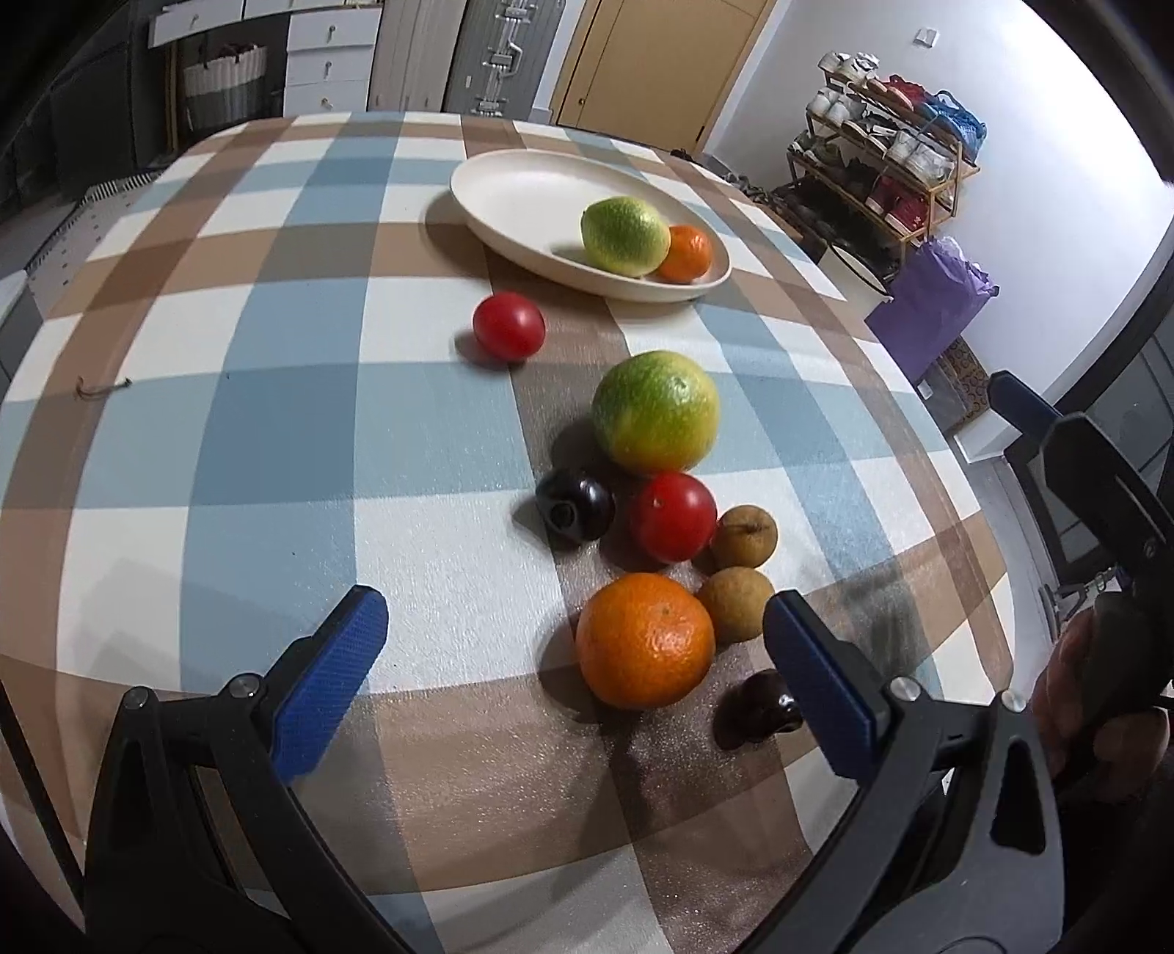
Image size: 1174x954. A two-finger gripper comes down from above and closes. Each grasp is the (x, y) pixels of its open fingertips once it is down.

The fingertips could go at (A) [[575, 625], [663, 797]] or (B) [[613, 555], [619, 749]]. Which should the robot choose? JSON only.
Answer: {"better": "B", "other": "finger_hits_object"}

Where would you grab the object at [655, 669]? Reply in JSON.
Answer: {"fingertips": [[587, 563], [670, 736]]}

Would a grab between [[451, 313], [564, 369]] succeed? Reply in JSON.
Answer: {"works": true}

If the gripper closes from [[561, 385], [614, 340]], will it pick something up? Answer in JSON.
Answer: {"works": false, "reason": "misses"}

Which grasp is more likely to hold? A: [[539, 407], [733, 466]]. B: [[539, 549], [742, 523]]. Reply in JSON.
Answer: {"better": "A", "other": "blocked"}

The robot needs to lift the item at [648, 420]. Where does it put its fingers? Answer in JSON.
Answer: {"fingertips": [[550, 418], [723, 457]]}

